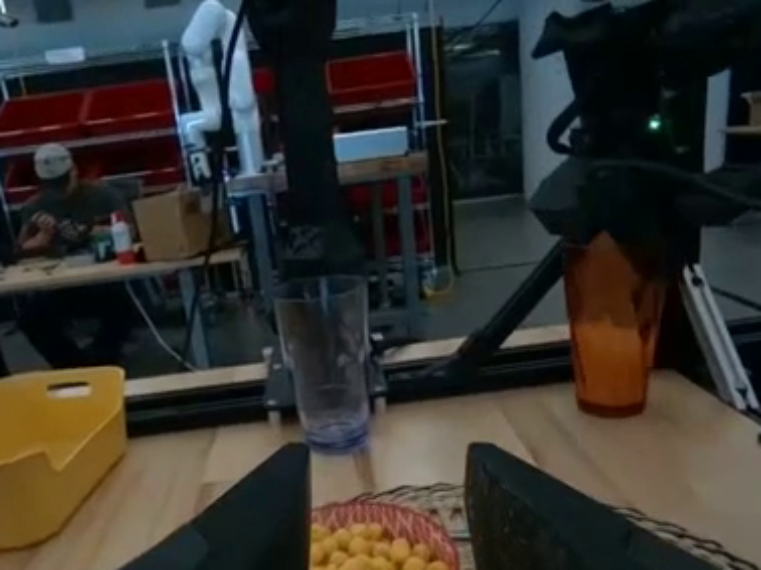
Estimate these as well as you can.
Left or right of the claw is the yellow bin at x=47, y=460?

left

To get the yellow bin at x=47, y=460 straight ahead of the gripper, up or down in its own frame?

down

